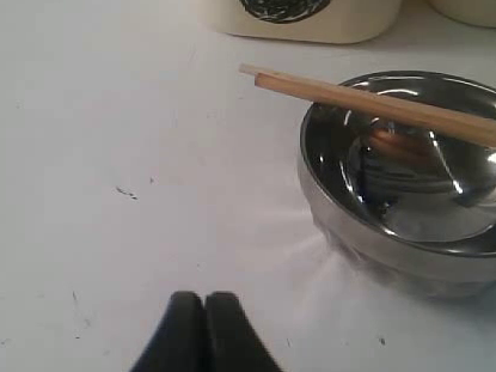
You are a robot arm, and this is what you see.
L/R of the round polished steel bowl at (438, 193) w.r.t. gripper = right
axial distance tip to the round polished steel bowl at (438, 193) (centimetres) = 15
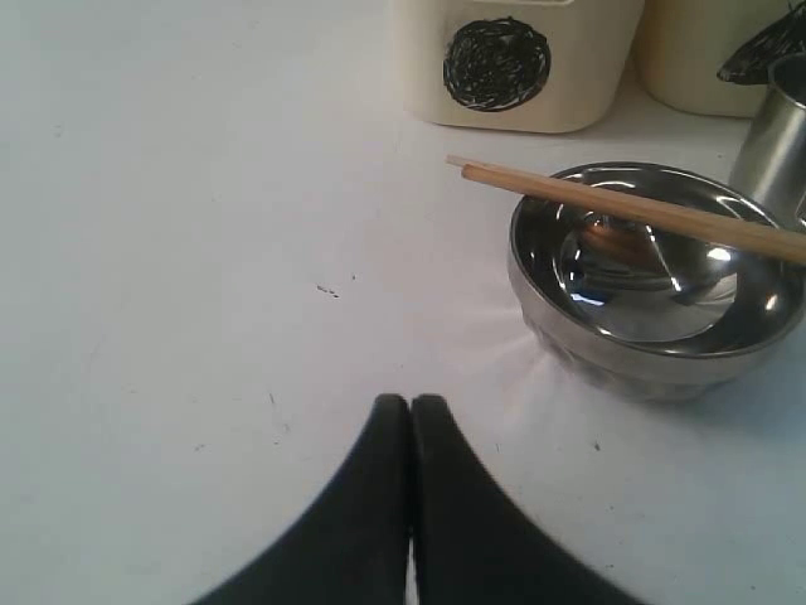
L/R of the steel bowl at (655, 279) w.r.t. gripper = right
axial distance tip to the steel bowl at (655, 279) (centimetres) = 16
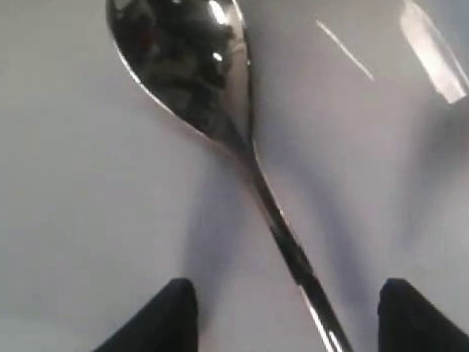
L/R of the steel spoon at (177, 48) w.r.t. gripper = left
